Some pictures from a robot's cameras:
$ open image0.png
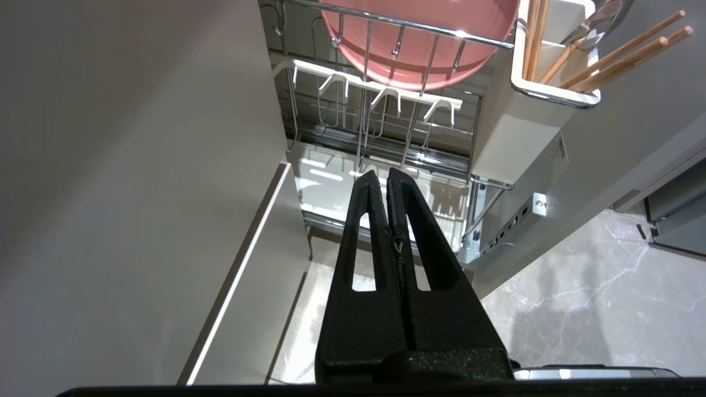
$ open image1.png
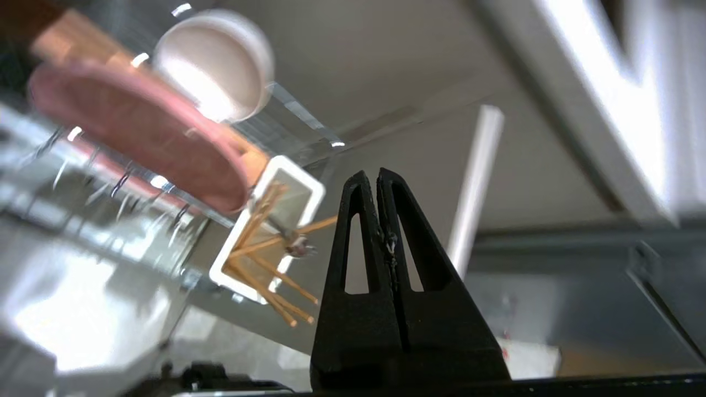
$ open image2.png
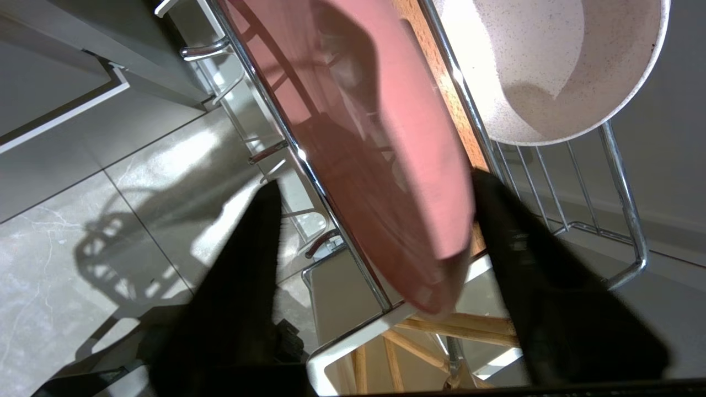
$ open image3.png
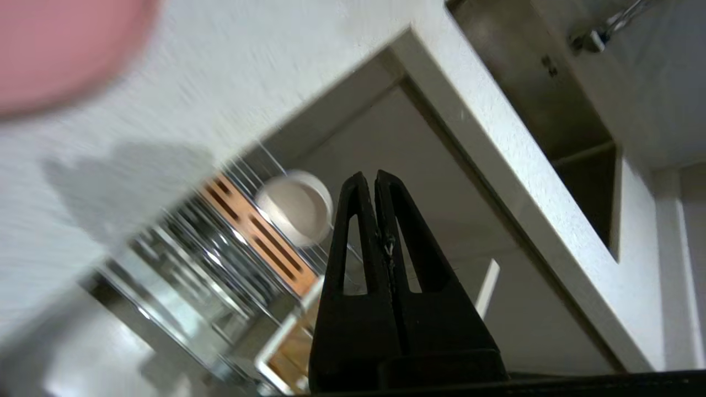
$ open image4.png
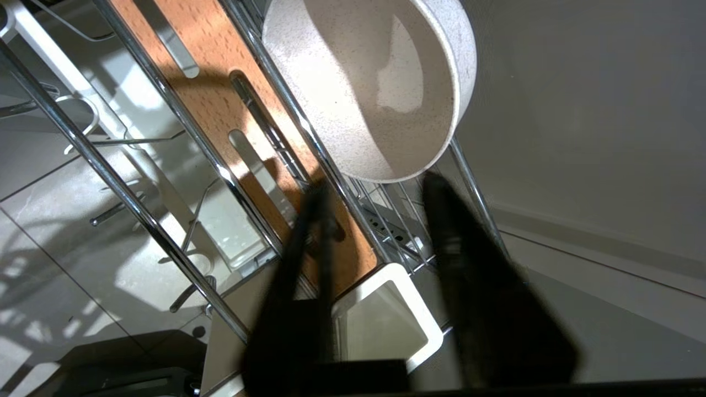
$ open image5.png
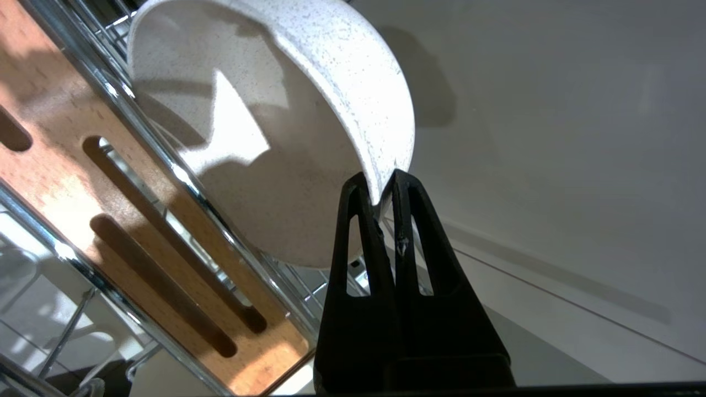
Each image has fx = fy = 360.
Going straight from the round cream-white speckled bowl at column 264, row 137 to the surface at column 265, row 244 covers 0.057 meters.
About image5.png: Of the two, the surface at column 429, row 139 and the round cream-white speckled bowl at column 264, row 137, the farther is the surface at column 429, row 139.
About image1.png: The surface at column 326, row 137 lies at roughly 0.655 meters from the camera.
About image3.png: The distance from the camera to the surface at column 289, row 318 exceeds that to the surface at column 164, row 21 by 0.286 meters.
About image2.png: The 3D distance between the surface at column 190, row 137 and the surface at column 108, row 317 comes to 0.399 meters.
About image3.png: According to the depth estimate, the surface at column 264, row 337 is 0.523 meters from the camera.
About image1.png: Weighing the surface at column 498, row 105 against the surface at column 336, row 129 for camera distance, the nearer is the surface at column 498, row 105.
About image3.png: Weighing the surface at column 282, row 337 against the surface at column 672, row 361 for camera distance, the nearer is the surface at column 282, row 337.
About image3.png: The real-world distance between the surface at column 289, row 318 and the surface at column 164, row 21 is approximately 0.406 meters.
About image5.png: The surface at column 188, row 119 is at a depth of 0.177 meters.
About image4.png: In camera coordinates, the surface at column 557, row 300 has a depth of 0.441 meters.
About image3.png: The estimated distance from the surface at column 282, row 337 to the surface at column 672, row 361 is 0.627 meters.
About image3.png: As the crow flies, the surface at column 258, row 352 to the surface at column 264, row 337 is 0.028 meters.
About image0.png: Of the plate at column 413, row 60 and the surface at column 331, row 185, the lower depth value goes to the plate at column 413, row 60.
